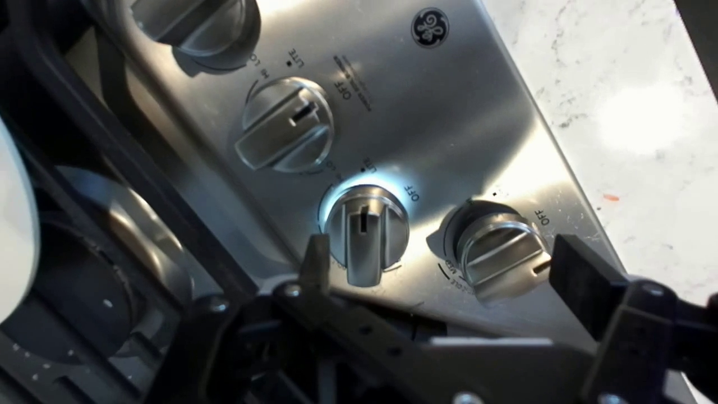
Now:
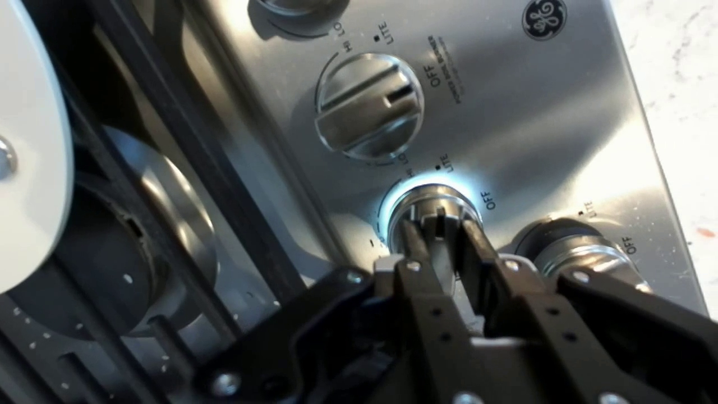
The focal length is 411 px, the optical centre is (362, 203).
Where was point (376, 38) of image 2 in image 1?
[288, 63]
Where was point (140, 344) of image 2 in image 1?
[127, 363]
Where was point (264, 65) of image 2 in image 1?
[195, 99]
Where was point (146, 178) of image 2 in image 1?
[113, 210]
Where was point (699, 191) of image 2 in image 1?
[597, 161]
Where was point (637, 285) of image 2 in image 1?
[541, 254]
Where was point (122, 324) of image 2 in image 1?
[109, 346]
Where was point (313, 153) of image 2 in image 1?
[252, 170]
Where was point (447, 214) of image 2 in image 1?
[369, 212]
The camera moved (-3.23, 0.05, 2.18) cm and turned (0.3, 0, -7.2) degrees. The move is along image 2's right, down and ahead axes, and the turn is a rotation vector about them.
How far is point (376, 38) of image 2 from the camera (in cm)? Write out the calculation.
In image 1: (288, 63)
Lens distortion: small
With the camera's turn undone = (288, 63) rotated by (-0.3, 0, 7.2) degrees = (306, 57)
Parallax in x = 306 - 376 = -70 px
Pixels from centre = 306 - 362 = -56 px
Depth = (focal length * move right - pixels from centre * move ahead) / parallax = (411 * (-3.23) - (-56) * 2.18) / (-70) = (-1327.53 - (-122.08)) / (-70) = -1205.45 / (-70) = 17.2 cm
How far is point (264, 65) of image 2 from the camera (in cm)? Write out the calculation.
In image 1: (195, 99)
Lens distortion: small
With the camera's turn undone = (195, 99) rotated by (-0.3, 0, 7.2) degrees = (209, 81)
Parallax in x = 209 - 264 = -55 px
Pixels from centre = 209 - 362 = -153 px
Depth = (focal length * move right - pixels from centre * move ahead) / parallax = (411 * (-3.23) - (-153) * 2.18) / (-55) = (-1327.53 - (-333.54)) / (-55) = -993.99 / (-55) = 18.1 cm
